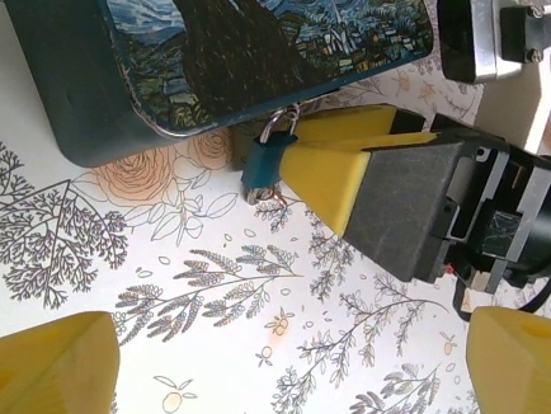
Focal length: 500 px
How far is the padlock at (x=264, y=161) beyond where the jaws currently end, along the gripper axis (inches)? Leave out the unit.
5.2
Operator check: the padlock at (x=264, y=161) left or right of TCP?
left
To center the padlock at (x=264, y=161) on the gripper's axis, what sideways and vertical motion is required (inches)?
left by 0.4 / down by 1.3
